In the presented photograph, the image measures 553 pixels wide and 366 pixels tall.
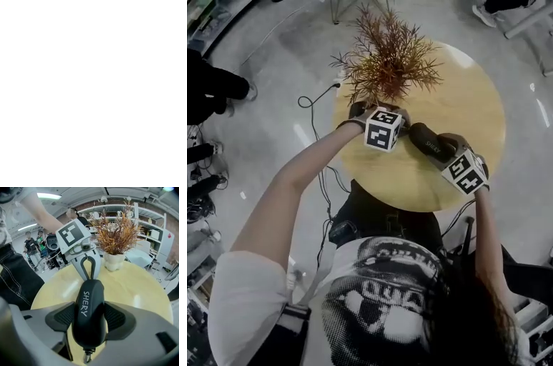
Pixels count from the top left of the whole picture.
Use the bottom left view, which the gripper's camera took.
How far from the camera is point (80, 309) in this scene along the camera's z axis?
84 millimetres

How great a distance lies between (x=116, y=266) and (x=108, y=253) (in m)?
0.070

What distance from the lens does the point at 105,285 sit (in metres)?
0.192

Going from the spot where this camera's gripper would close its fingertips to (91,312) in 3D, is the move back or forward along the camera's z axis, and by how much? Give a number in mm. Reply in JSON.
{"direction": "back", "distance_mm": 28}

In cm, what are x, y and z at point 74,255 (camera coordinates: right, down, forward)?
(-4.6, -6.6, 15.4)

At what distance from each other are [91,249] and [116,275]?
0.519 feet

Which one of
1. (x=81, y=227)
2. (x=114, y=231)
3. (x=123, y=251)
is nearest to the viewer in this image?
(x=81, y=227)

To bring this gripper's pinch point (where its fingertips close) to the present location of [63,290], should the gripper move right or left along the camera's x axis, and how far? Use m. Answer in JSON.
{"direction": "left", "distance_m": 0.099}

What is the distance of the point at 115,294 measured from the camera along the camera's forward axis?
0.158 metres

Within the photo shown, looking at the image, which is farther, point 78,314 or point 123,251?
point 123,251

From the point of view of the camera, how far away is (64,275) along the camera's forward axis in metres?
0.267

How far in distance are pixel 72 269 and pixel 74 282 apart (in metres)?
0.107

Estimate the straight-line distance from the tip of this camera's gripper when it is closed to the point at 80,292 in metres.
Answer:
0.020

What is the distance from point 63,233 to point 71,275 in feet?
0.626

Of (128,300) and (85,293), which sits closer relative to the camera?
(85,293)

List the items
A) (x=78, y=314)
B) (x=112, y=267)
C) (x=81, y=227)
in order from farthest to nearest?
(x=112, y=267) → (x=81, y=227) → (x=78, y=314)

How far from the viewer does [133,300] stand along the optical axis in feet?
0.430

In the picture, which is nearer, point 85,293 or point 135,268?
point 85,293

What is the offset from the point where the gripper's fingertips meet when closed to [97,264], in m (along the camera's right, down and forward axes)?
(0.033, -0.088, 0.060)

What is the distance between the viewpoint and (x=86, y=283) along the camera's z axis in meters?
0.122

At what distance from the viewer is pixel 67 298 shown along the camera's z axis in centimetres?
17.4

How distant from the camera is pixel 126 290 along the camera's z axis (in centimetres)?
16.2

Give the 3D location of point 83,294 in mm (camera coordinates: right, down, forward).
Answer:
(-12, 37, 104)

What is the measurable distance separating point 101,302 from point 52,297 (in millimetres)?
195

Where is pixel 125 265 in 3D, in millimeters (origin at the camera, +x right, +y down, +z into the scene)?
(215, -64, 271)

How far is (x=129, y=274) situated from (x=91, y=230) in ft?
6.919

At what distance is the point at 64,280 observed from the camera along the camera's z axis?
0.242m
